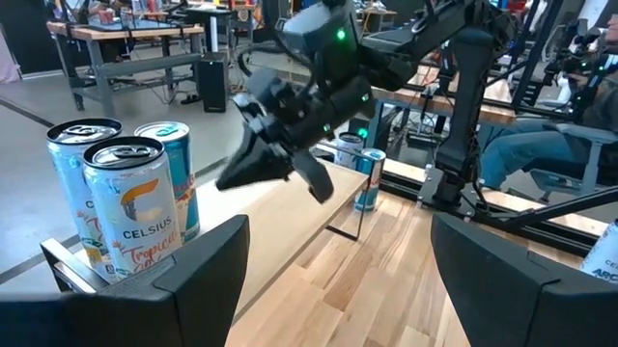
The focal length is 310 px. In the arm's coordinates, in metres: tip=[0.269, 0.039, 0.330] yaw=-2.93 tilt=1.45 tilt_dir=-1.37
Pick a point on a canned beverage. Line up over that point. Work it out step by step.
Canned beverage: pixel (127, 165)
Going straight down, the gripper lands: below the image
Gap right in the image ≈ -0.134 m
Gap up in the image ≈ 0.105 m
Image right, in the arm's axes = (cos(yaw), sin(yaw)) = (cos(-2.93), sin(-2.93)) = (-0.978, -0.210)
Image up, in the arm's axes = (-sin(yaw), cos(yaw)) = (0.210, -0.978)
Move = gap right × image right + gap up × image up = -0.134 × (-0.978, -0.210) + 0.105 × (0.210, -0.978) = (0.153, -0.075) m
Goal = tip + move = (0.269, 0.039) + (0.153, -0.075) = (0.422, -0.036) m
Length of the move = √(0.153² + (-0.075)²) = 0.170 m
Lined up already (within 0.02 m)? 0.170 ≥ 0.02, so no
